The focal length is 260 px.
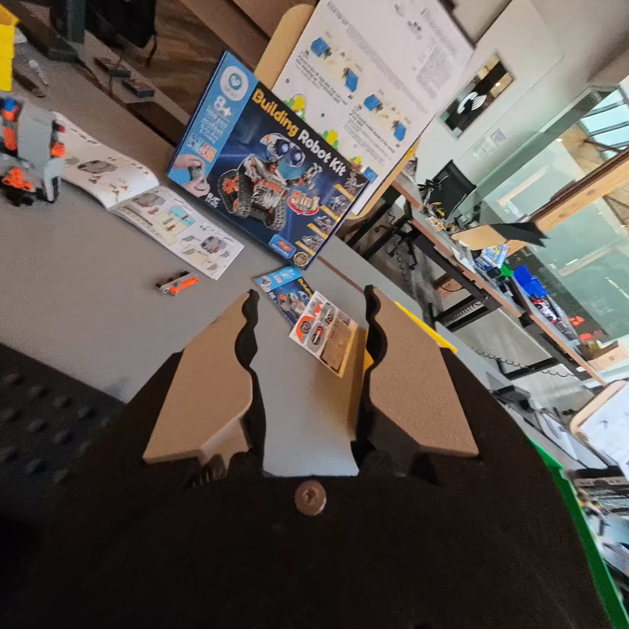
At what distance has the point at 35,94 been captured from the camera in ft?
1.439

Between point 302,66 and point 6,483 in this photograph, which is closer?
point 6,483

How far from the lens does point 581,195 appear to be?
237.5 cm

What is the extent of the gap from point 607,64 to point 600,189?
2231mm

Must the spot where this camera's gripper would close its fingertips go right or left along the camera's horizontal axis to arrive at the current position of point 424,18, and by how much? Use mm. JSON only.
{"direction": "right", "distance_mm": 211}

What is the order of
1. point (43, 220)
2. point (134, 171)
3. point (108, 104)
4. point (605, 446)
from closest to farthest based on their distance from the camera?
point (43, 220)
point (134, 171)
point (108, 104)
point (605, 446)

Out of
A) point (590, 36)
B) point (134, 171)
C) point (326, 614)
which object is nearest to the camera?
point (326, 614)

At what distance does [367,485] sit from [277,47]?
68.6cm

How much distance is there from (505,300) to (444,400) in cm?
239.8

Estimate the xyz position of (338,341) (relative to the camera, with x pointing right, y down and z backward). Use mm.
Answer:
(50, 57, -559)

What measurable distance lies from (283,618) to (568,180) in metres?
5.011

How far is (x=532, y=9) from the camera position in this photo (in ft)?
9.610

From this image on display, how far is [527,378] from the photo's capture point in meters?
3.609

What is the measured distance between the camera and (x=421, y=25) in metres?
0.501

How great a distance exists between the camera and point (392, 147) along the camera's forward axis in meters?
0.556

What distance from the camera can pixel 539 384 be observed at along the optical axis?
12.328 ft

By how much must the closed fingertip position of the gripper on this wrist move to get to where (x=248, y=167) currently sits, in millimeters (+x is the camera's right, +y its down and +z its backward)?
(-122, -261, -338)

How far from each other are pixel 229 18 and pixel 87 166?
662.3 cm

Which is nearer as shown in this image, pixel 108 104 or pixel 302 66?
pixel 302 66

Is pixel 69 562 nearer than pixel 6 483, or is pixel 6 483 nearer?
pixel 69 562

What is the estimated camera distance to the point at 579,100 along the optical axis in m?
3.349

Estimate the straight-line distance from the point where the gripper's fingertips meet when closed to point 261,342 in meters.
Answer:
0.307

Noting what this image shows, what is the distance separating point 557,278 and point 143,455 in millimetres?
5862

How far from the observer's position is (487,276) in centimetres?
212.4

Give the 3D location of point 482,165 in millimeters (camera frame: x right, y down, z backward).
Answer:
(2550, -2267, -4009)

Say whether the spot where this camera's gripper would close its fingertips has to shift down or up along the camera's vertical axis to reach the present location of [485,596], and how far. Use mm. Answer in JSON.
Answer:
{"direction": "down", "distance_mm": 55}

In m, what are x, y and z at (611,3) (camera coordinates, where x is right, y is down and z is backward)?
(3.174, -3.321, -2.820)
